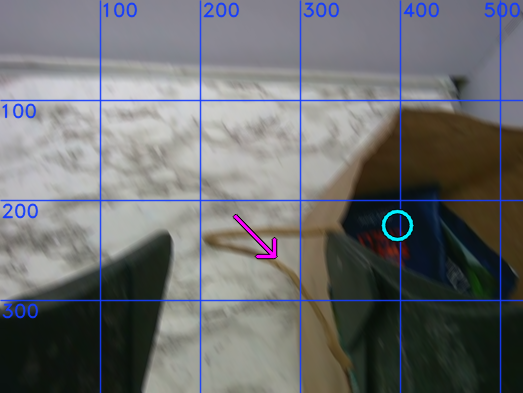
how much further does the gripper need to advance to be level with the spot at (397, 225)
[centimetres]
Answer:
11.8 cm
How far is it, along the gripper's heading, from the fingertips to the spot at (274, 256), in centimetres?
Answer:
15.4 cm
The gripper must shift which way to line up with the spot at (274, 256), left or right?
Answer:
right
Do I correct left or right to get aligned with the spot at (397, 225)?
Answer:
right
